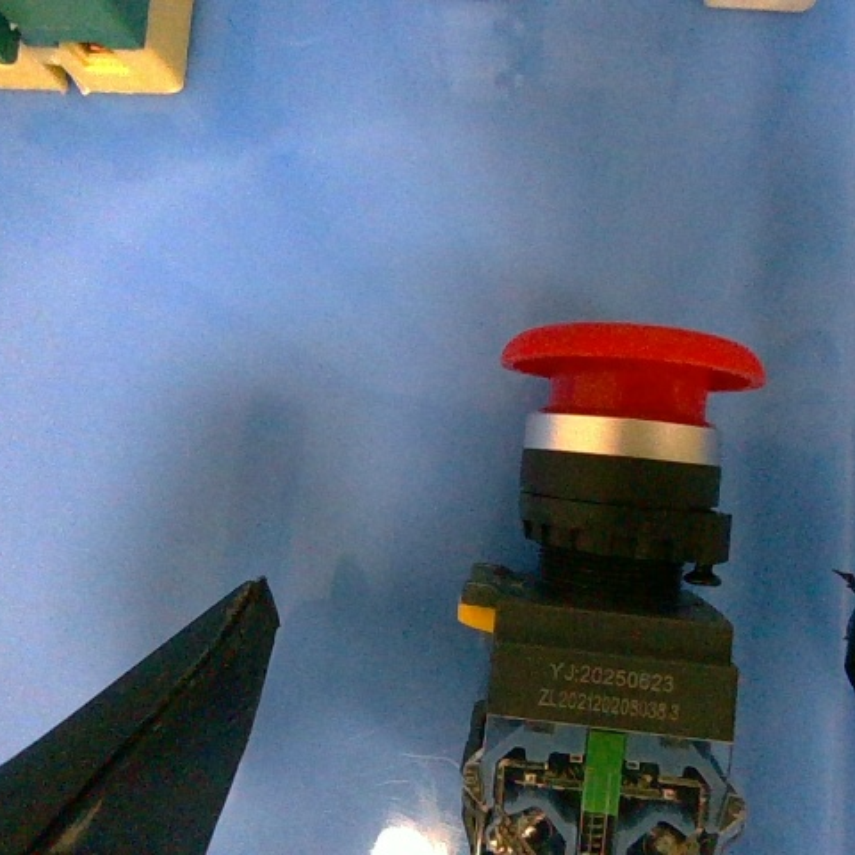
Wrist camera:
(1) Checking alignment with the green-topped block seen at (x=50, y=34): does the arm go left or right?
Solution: left
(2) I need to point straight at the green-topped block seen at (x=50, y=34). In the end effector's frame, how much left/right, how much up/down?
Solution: 8.1cm left, 6.9cm up
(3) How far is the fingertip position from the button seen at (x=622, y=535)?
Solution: roughly 1.5cm
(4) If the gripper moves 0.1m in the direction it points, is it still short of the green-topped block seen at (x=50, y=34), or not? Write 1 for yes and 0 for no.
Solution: 0
